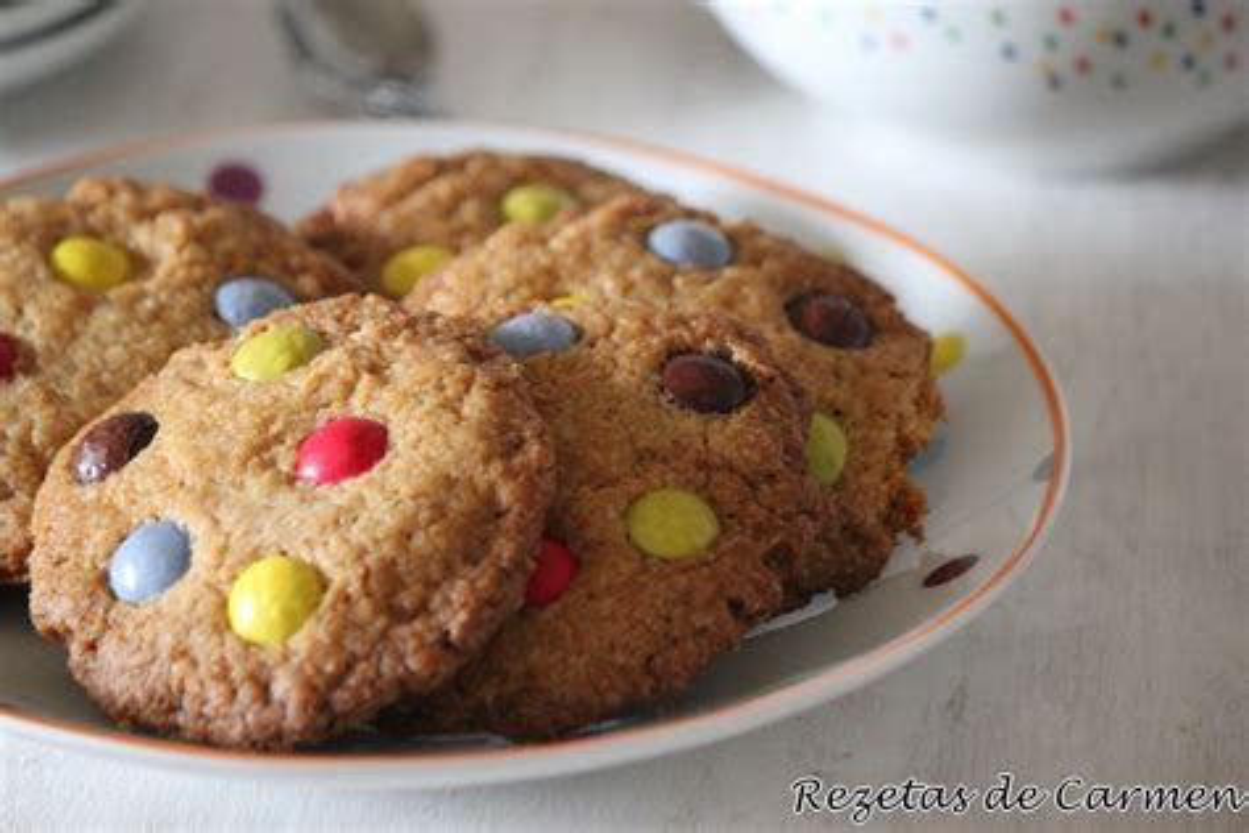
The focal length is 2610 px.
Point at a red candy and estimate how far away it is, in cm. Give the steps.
Location: (341, 449)
Endpoints: (296, 470), (386, 430)
Apparent size = √((386 − 296)² + (470 − 430)²) = 98 px
True size ≈ 1.4 cm
Distance from the camera = focal length × true size ÷ apparent size = 2610 × 1.4 ÷ 98 = 37.3 cm
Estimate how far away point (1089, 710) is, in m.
0.409
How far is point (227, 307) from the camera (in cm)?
43.9
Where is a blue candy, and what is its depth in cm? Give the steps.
Location: (533, 333)
Endpoints: (491, 336), (578, 333)
Apparent size = √((578 − 491)² + (336 − 333)²) = 87 px
True size ≈ 1.4 cm
Distance from the camera = focal length × true size ÷ apparent size = 2610 × 1.4 ÷ 87 = 42.0 cm
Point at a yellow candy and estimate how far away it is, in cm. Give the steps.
Location: (670, 523)
Endpoints: (625, 520), (718, 525)
Apparent size = √((718 − 625)² + (525 − 520)²) = 93 px
True size ≈ 1.4 cm
Distance from the camera = focal length × true size ÷ apparent size = 2610 × 1.4 ÷ 93 = 39.3 cm
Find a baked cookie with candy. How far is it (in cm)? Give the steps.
Location: (291, 523)
Endpoints: (48, 633), (533, 407)
Apparent size = √((533 − 48)² + (633 − 407)²) = 535 px
True size ≈ 7.8 cm
Distance from the camera = focal length × true size ÷ apparent size = 2610 × 7.8 ÷ 535 = 38.1 cm
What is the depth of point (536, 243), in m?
0.447
